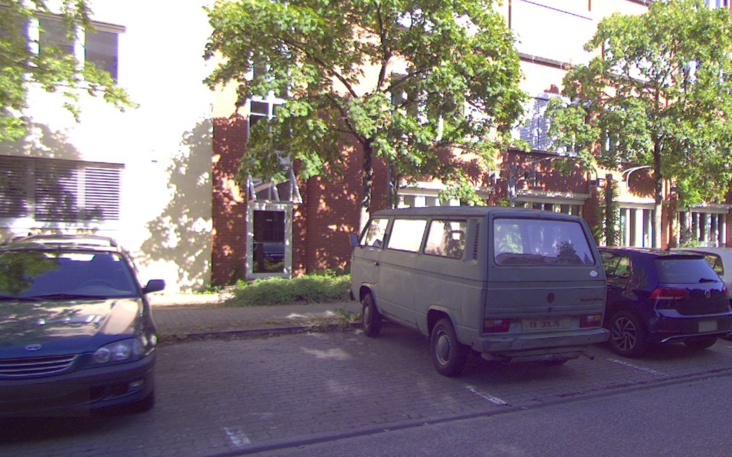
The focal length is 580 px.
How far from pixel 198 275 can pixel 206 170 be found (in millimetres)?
2742

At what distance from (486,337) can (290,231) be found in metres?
12.9

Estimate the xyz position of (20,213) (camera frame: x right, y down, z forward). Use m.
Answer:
(-8.14, -0.34, 15.18)

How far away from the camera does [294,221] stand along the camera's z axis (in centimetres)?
1834

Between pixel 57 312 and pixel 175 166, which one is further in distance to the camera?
pixel 175 166

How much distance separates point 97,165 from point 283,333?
12134 mm

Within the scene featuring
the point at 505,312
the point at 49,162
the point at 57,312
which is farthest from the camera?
the point at 49,162

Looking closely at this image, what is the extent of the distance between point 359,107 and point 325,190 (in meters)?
6.62

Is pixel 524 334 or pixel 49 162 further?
pixel 49 162

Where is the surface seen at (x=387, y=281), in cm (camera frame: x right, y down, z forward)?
(32, 70, 799)

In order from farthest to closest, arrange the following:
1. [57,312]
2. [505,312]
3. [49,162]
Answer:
[49,162] > [505,312] > [57,312]

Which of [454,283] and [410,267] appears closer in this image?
[454,283]

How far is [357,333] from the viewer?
8718 mm

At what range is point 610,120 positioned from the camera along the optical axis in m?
16.8

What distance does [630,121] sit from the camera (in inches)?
614

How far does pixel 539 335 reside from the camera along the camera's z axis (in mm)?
6110

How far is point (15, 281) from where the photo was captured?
673 centimetres

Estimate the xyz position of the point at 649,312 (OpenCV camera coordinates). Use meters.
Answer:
(3.69, 1.05, 7.14)

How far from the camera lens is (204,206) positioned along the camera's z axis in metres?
16.6

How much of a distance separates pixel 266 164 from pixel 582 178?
544 inches

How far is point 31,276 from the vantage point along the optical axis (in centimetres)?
676

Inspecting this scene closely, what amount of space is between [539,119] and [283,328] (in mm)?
15137

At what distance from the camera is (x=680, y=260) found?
7.55m
